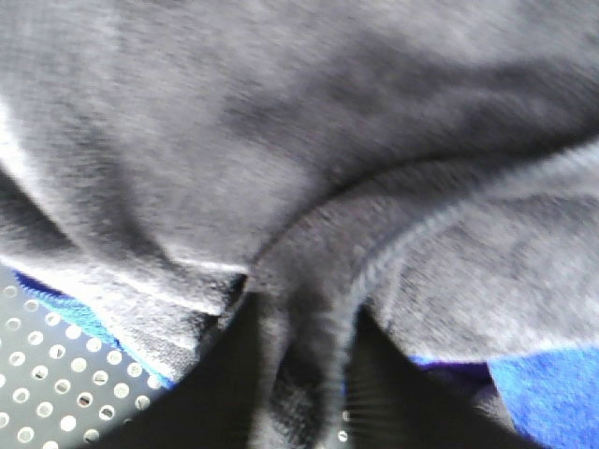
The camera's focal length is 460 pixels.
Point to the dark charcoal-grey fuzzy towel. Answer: (282,140)
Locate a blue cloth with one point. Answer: (547,394)
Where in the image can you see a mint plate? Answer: not in the image
